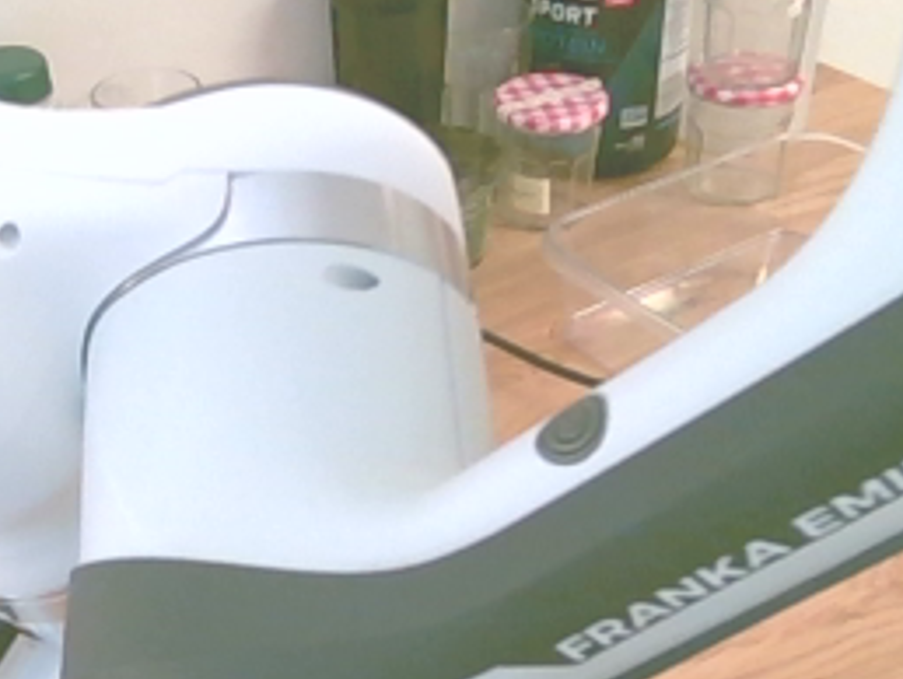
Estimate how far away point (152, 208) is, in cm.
29.7
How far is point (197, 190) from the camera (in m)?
0.299
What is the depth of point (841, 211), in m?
0.210
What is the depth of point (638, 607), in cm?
23.4
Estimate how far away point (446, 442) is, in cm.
28.2
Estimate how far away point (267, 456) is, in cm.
26.9
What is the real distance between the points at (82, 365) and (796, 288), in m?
0.172
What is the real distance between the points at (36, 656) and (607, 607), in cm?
23.8
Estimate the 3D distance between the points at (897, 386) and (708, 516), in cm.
3.4
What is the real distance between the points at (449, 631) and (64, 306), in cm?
12.1
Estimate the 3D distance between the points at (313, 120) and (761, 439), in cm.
14.0
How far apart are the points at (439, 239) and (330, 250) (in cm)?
3.0
